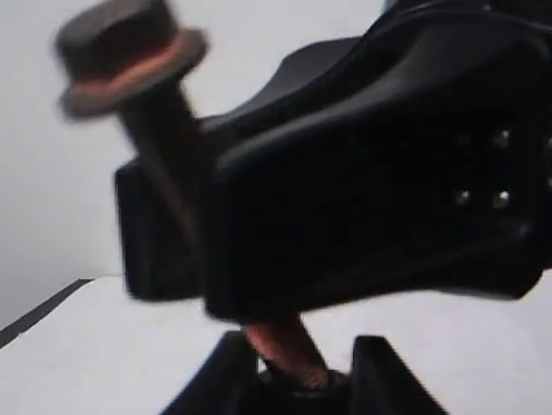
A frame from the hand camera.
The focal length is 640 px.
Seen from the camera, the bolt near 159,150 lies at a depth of 8.6cm.
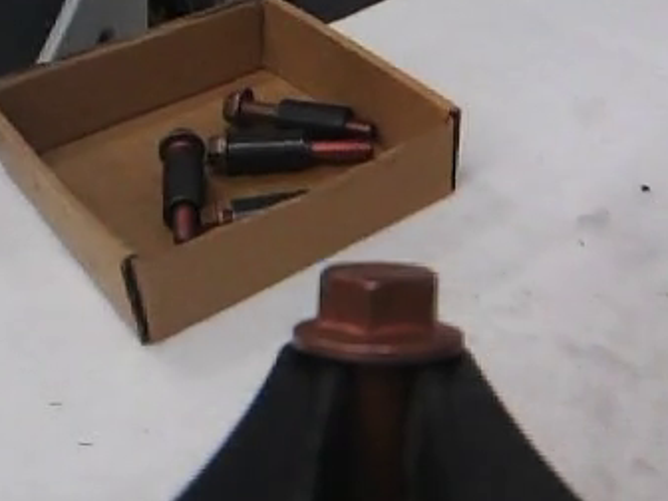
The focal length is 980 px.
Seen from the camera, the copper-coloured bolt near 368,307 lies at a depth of 11.4cm.
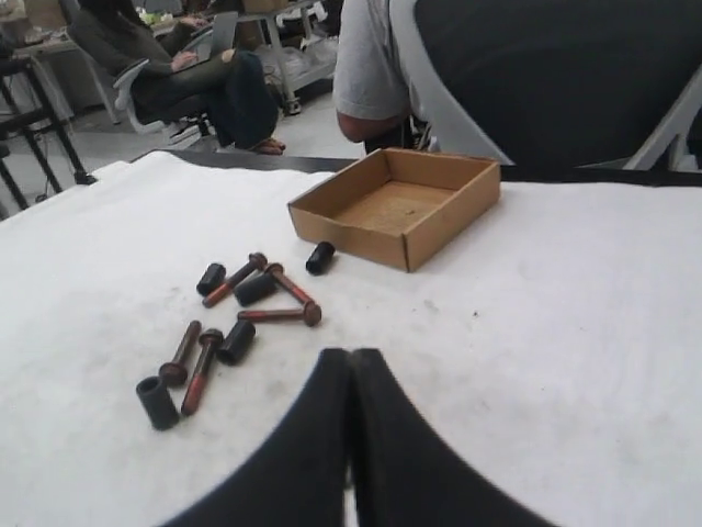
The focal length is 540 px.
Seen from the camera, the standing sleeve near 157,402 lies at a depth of 34.9cm.
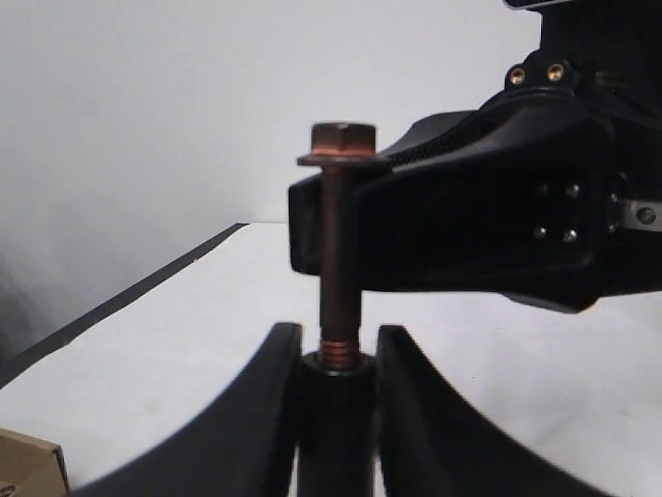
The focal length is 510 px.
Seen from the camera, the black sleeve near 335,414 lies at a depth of 10.4cm.
